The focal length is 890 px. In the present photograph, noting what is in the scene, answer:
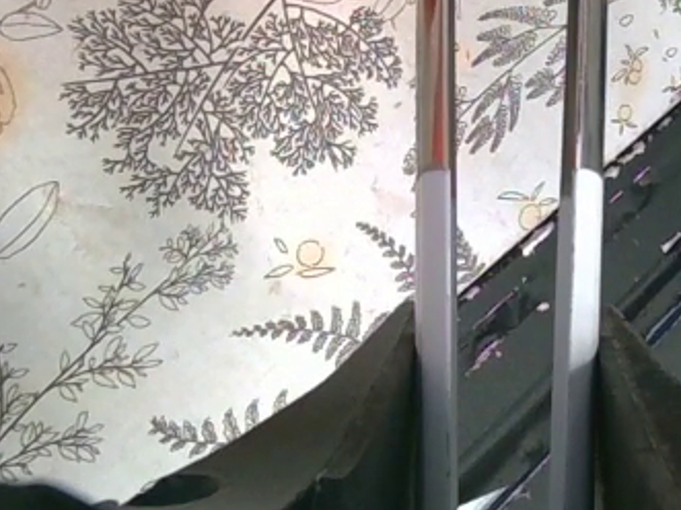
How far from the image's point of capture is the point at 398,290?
25.5 cm

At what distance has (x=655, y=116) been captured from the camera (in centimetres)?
29.1

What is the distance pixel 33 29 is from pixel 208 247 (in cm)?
6.3

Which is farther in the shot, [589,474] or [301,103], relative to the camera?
[301,103]

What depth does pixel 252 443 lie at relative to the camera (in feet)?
0.311

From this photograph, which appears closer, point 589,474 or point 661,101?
point 589,474

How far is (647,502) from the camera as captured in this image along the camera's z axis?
0.227 feet

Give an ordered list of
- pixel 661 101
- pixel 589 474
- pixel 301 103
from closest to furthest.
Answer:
pixel 589 474 → pixel 301 103 → pixel 661 101

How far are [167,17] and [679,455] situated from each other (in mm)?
175

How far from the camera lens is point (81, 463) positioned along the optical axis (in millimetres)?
224

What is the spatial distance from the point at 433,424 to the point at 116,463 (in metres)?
0.132

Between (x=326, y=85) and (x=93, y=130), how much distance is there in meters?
0.059

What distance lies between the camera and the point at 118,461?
0.746 feet

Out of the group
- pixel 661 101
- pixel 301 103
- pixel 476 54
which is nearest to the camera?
pixel 301 103

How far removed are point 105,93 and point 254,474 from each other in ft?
0.502

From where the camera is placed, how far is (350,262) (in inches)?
9.76

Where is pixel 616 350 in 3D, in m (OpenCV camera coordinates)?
(0.036, 0.013, 0.114)

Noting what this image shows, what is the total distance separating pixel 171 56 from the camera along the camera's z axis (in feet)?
0.730

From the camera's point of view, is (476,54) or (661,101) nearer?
(476,54)

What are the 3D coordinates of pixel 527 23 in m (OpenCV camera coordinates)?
(0.058, -0.072, 0.265)

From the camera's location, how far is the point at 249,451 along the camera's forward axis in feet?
0.299

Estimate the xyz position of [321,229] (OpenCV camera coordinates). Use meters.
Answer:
(-0.004, -0.007, 0.243)

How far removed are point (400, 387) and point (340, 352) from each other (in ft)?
0.461
